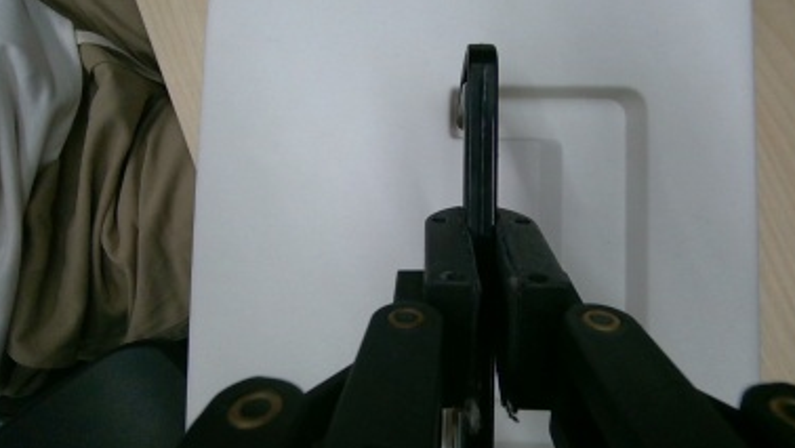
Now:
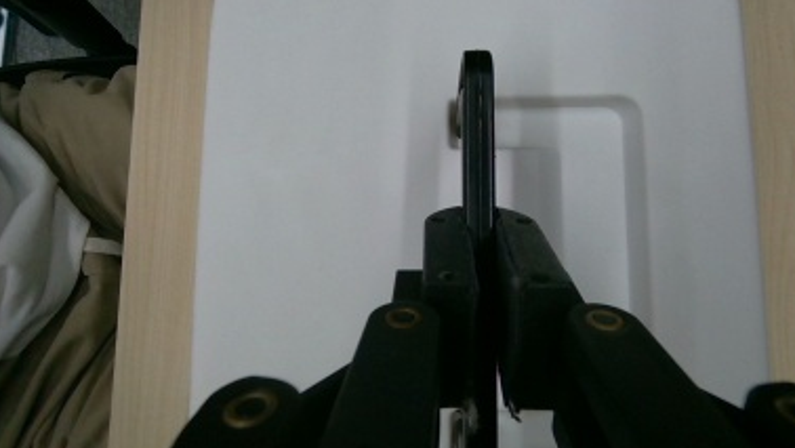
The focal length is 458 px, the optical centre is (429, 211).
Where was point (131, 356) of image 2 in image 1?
[169, 34]
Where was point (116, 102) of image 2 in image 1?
out of view
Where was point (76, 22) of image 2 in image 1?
out of view
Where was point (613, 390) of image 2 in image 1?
on the gripper
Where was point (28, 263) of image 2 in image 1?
[25, 48]
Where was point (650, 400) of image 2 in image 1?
on the gripper
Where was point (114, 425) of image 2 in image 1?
[179, 101]
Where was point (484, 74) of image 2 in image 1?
moved
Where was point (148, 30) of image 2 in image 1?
out of view
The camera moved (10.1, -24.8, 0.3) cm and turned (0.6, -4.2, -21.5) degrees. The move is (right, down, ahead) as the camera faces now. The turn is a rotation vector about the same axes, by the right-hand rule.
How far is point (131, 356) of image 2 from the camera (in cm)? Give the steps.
Same point in image 1: (169, 34)
Lens distortion: small
With the camera's turn undone = (169, 34) rotated by (-0.6, 4.2, 21.5) degrees = (290, -29)
Shift in y = -29 − 356 = -385 px
Pixels from centre = -29 − 211 = -240 px
Depth = (focal length × move down − pixels from centre × move ahead) / shift = (458 × (-24.8) − (-240) × 0.3) / (-385) = (-11358.4 − (-72)) / (-385) = -11286.4 / (-385) = 29.3 cm
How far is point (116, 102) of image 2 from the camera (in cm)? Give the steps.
Same point in image 1: out of view, so can't triangulate
Estimated depth ≈ 38.0 cm
